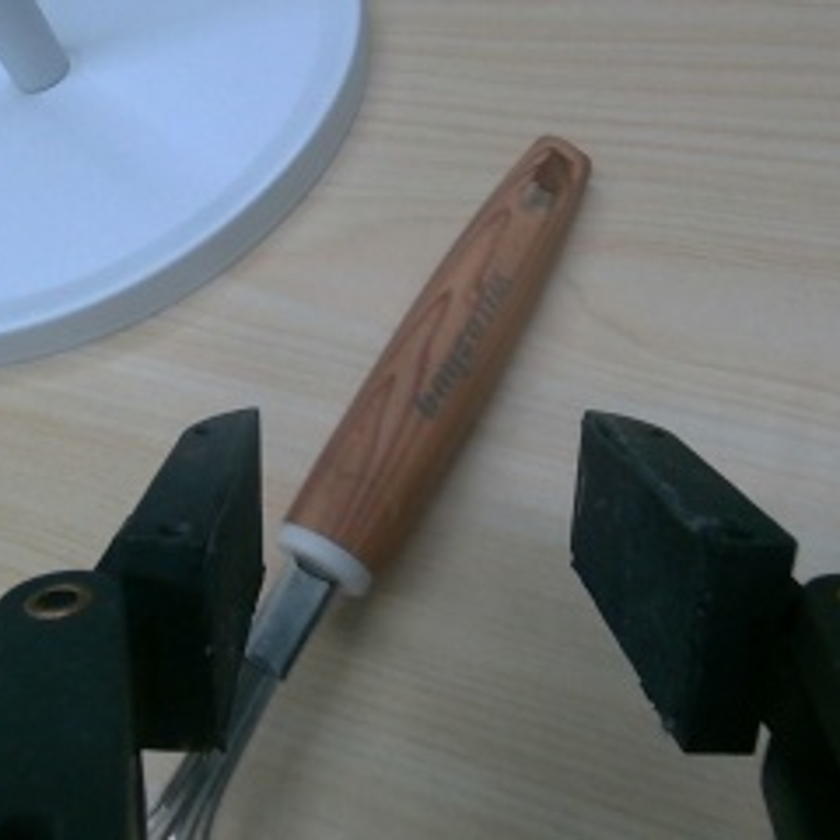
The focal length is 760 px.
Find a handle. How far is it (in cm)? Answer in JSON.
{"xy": [411, 414], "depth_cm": 15.0}
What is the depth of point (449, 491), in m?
0.163
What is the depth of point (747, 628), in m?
0.072
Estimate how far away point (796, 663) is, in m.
0.069
